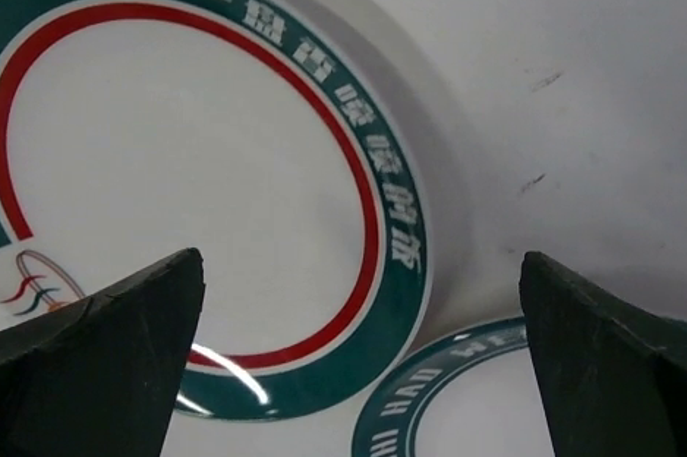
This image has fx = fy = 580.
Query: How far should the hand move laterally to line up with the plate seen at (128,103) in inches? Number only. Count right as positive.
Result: -3.3
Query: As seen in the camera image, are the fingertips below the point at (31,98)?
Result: yes
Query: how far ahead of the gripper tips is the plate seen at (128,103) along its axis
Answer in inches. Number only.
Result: 2.9
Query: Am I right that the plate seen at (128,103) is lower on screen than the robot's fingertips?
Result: no
